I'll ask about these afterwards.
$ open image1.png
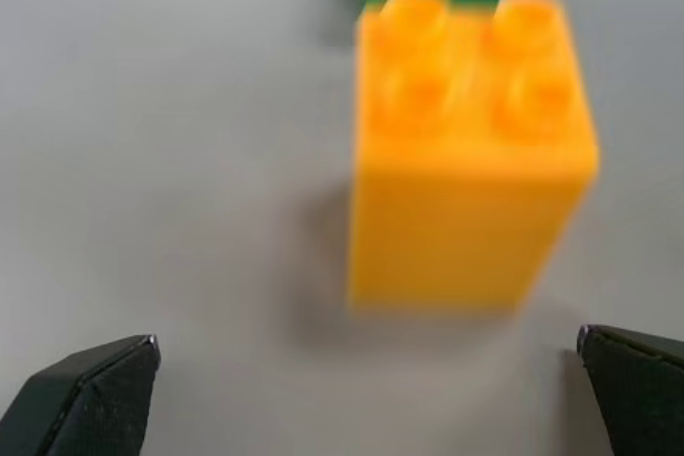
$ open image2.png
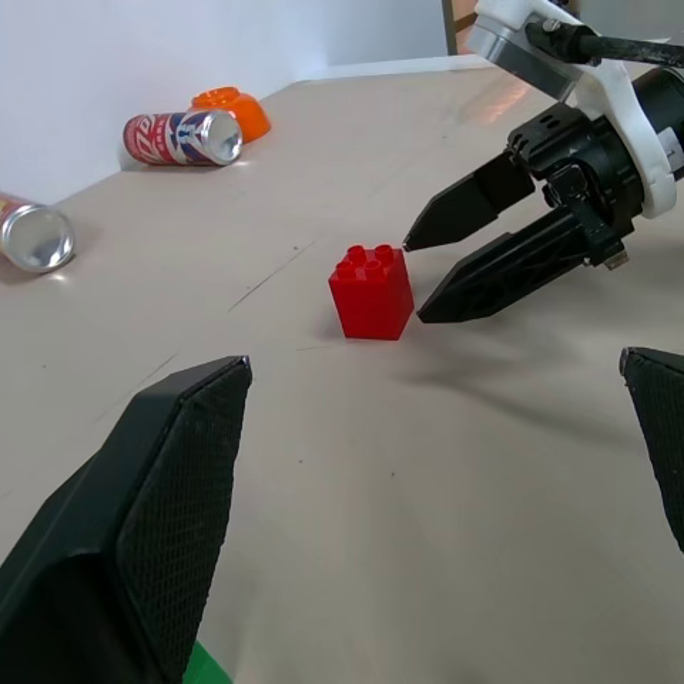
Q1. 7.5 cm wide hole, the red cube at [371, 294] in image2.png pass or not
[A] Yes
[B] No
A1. A

